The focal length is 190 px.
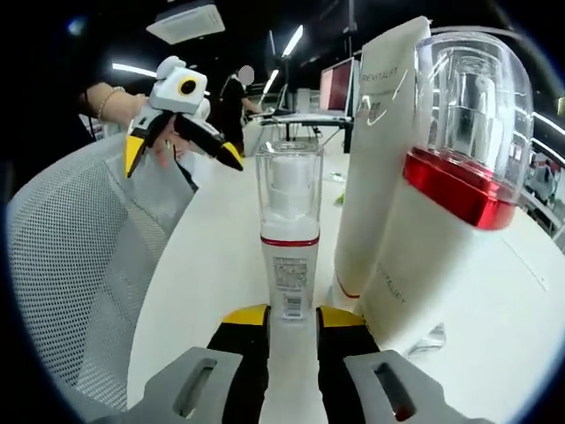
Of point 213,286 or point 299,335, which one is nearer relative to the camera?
point 299,335

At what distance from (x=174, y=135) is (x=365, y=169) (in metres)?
0.29

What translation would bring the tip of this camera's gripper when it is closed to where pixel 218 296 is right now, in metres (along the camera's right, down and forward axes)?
(-0.078, 0.012, 0.018)

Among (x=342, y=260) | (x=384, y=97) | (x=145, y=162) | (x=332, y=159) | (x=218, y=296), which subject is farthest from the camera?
(x=332, y=159)

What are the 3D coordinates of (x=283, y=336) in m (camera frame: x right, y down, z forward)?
(-0.007, 0.086, 0.118)

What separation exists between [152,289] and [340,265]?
0.18m

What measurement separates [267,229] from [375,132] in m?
0.07

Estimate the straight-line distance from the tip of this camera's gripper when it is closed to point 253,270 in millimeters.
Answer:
69

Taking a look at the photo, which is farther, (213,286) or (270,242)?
(213,286)

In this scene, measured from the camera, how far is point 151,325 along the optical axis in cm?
10.7

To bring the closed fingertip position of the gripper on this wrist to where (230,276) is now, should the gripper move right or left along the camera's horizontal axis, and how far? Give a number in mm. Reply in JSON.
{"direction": "left", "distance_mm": 72}

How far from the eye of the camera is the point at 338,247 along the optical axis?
0.415 feet

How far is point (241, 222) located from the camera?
0.808 ft

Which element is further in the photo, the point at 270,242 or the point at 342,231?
the point at 342,231

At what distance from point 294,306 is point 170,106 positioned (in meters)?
0.28

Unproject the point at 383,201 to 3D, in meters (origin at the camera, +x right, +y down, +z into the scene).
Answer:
(0.038, -0.008, 0.073)

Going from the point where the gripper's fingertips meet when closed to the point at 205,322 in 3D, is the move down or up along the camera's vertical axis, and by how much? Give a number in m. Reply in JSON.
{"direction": "down", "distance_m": 0.028}

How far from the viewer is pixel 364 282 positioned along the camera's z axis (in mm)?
93

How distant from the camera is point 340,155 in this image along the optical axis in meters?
0.60

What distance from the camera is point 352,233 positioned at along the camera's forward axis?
0.10 m

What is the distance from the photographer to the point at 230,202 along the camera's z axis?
29.6 centimetres

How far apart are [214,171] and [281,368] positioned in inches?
18.55

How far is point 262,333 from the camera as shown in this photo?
73mm

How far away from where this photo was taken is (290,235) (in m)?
0.08

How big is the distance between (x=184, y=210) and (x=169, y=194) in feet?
0.13

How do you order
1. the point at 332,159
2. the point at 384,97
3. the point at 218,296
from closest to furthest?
the point at 384,97, the point at 218,296, the point at 332,159

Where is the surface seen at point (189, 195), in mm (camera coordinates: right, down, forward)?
(-205, -47, 324)
